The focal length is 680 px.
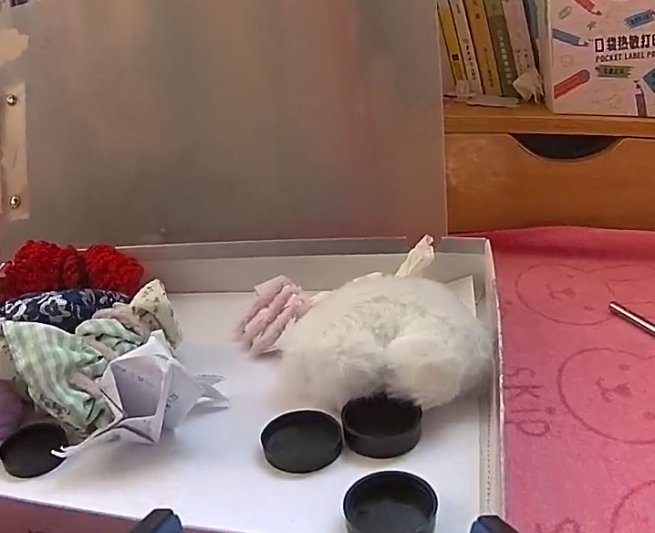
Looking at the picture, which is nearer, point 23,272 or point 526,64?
point 23,272

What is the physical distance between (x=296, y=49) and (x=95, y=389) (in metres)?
0.243

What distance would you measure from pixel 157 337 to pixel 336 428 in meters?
0.082

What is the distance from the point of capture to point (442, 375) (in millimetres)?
268

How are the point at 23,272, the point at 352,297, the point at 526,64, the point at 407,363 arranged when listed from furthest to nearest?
1. the point at 526,64
2. the point at 23,272
3. the point at 352,297
4. the point at 407,363

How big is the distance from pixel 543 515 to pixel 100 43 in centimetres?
39.7

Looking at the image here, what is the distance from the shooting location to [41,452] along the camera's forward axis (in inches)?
10.88

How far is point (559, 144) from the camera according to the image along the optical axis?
0.433m

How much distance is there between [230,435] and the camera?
28.7cm

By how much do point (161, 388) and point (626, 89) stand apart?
0.348 m

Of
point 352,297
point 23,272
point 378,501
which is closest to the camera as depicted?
point 378,501

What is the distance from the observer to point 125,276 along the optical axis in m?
0.385

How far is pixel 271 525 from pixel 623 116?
349mm

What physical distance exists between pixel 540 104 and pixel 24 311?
358 mm

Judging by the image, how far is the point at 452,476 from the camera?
24.9 centimetres

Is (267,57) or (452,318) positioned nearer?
(452,318)

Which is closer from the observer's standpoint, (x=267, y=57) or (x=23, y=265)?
(x=23, y=265)

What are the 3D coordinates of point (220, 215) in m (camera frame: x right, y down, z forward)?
(-0.069, -0.034, 0.436)

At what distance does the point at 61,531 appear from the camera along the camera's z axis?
0.210 meters

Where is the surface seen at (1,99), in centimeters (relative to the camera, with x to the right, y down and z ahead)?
(-23.3, -12.7, 44.2)

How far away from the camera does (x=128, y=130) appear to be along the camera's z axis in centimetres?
43.8

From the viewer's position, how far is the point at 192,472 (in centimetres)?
26.5

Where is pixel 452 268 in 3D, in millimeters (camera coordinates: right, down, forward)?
(71, 1, 383)
